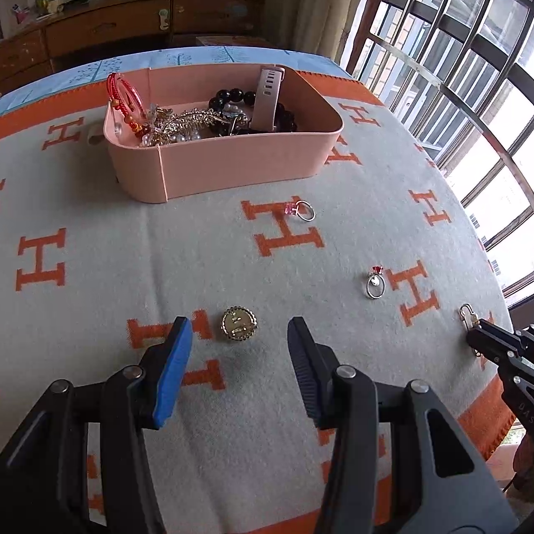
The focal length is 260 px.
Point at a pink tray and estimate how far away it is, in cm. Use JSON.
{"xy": [157, 173], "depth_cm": 14.5}
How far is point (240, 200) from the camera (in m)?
0.18
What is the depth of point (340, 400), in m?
0.07
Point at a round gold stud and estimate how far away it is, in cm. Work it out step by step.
Position in the image: (239, 321)
Edges: (221, 323), (257, 323)
Span in pixels = 257 - 221 = 36 px
Physical span ≈ 1.9 cm
Depth = focal length × physical span / span in pixels = 260 × 1.9 / 36 = 13.7 cm
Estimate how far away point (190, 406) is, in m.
0.12
